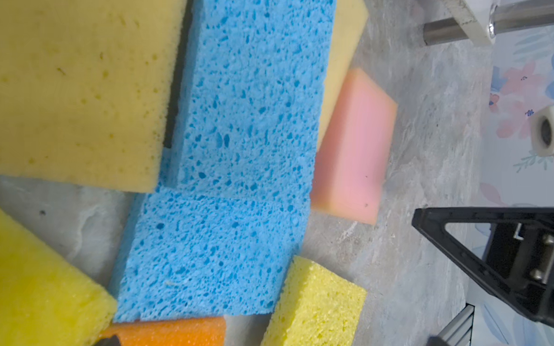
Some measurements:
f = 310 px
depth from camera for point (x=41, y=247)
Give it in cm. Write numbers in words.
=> eleven centimetres
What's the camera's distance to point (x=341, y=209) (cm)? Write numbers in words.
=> twenty-three centimetres
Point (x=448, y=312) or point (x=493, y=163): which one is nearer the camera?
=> point (x=448, y=312)
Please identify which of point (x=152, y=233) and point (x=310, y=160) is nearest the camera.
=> point (x=152, y=233)
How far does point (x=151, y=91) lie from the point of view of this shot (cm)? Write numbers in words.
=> thirteen centimetres
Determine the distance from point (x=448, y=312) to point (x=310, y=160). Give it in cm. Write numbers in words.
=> fifty-three centimetres
